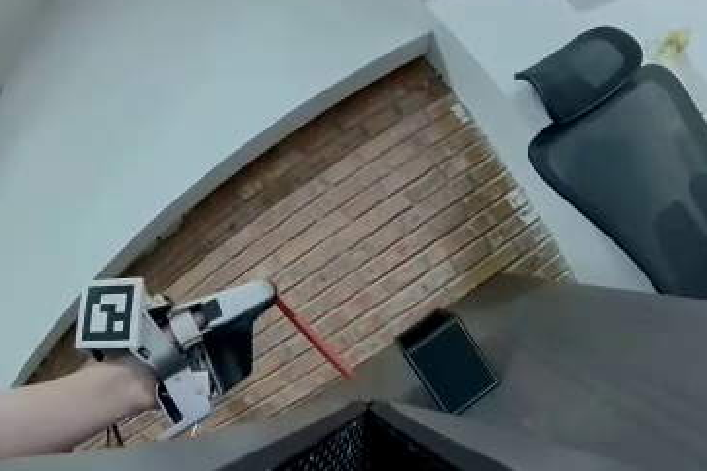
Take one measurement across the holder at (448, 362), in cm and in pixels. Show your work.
Real size ~ 9.0 cm
Edges: (419, 381), (475, 342)
Size in the image = sqrt((475 - 419)**2 + (381 - 342)**2) = 68 px
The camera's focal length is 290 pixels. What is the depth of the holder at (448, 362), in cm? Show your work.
Depth = focal length * real size / size in the image = 290 * 9.0 / 68 = 38.4 cm
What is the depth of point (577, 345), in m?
0.33
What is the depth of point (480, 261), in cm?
81.8
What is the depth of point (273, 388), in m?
0.83
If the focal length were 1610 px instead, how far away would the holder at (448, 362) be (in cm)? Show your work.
Depth = focal length * real size / size in the image = 1610 * 9.0 / 68 = 213.1 cm
